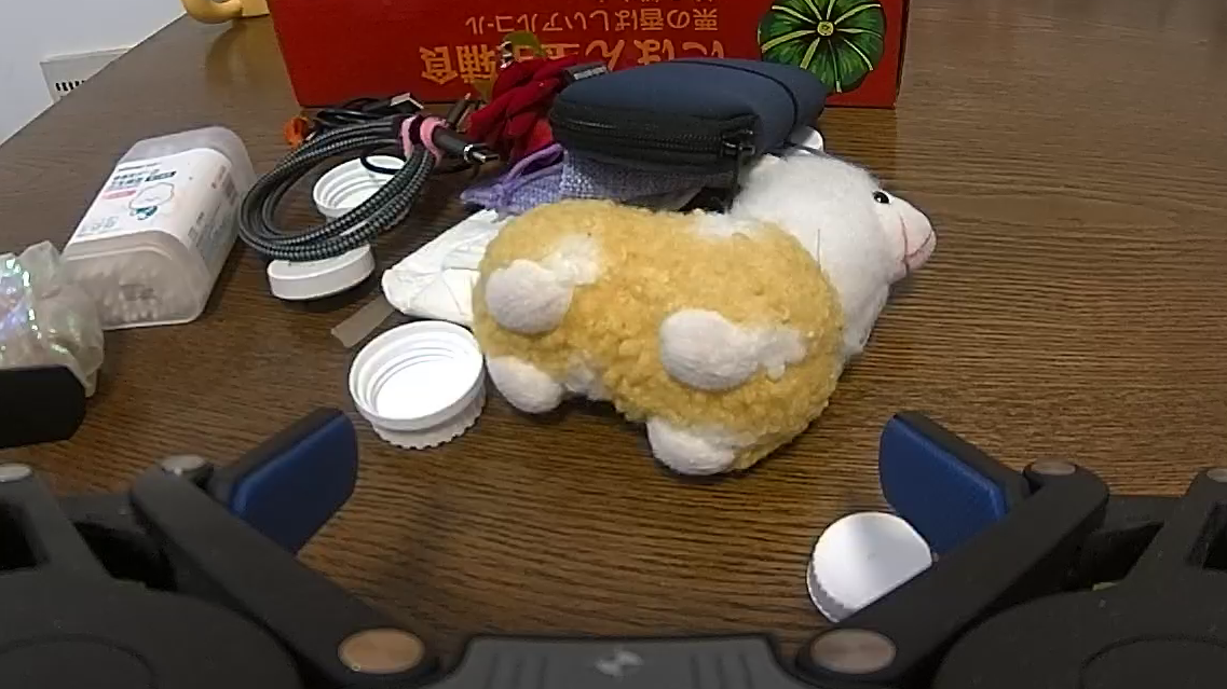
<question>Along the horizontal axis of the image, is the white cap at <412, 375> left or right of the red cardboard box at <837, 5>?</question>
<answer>left</answer>
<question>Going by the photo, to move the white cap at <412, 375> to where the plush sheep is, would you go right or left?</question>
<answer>right</answer>
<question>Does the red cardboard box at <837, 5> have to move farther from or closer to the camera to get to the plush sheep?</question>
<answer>closer</answer>
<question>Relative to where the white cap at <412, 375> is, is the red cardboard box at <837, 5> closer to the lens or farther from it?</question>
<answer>farther</answer>
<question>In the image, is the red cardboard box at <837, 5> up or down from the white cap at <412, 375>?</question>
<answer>up</answer>
